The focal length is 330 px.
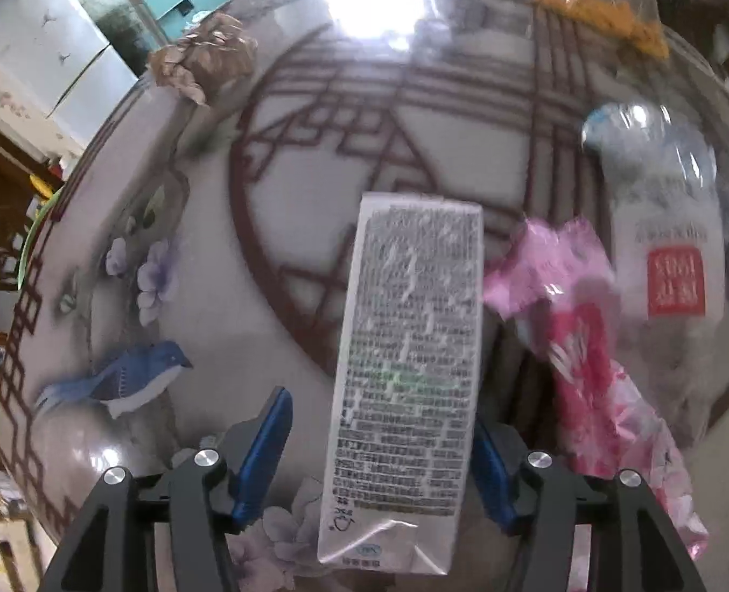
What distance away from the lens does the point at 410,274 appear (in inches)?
3.40

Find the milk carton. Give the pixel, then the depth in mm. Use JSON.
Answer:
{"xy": [407, 375], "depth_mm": 79}

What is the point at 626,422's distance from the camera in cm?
7.4

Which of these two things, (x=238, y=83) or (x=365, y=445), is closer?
(x=365, y=445)

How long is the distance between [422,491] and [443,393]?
0.026 metres

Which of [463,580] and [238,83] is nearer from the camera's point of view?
[463,580]

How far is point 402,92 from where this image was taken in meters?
0.180

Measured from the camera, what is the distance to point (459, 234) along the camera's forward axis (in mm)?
88

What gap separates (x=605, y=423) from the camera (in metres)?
0.077

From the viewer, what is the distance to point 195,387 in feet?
0.473

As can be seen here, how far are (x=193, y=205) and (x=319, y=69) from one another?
13.4 centimetres

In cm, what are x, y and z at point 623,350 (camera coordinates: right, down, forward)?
(12.2, 2.4, 11.9)

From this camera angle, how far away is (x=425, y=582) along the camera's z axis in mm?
103

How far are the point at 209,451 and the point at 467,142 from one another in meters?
0.181

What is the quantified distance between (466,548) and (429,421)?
86 millimetres

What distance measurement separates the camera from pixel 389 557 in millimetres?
66

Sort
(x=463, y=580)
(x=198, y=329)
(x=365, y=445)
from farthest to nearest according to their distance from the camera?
(x=198, y=329) > (x=463, y=580) > (x=365, y=445)

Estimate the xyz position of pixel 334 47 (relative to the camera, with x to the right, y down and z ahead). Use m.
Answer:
(-0.026, -0.200, 0.210)
